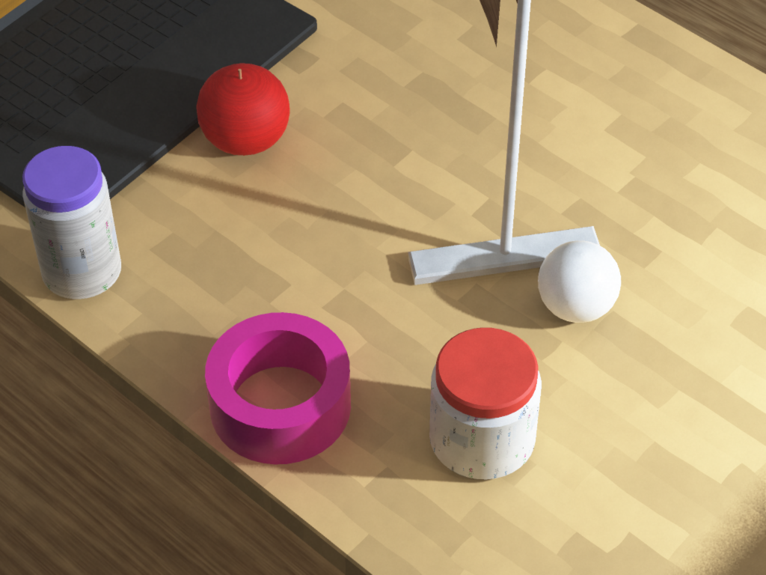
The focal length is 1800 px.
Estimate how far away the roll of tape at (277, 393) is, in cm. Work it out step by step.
Actual size ≈ 12.0 cm
Endpoints: (275, 313), (280, 463)
Size in pixels = sqrt((280 - 275)^2 + (463 - 313)^2) = 150 px
Distance = focal length * actual size / size in pixels = 1800 * 12.0 / 150 = 144.0 cm
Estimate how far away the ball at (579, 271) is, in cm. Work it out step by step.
Actual size ≈ 6.5 cm
Endpoints: (579, 240), (579, 322)
Size in pixels = 322 - 240 = 82 px
Distance = focal length * actual size / size in pixels = 1800 * 6.5 / 82 = 142.7 cm
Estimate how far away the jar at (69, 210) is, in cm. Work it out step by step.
Actual size ≈ 13.1 cm
Endpoints: (54, 147), (89, 296)
Size in pixels = sqrt((89 - 54)^2 + (296 - 147)^2) = 153 px
Distance = focal length * actual size / size in pixels = 1800 * 13.1 / 153 = 154.1 cm
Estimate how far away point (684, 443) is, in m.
1.40
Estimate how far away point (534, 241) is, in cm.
151.2
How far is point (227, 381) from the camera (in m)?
1.38
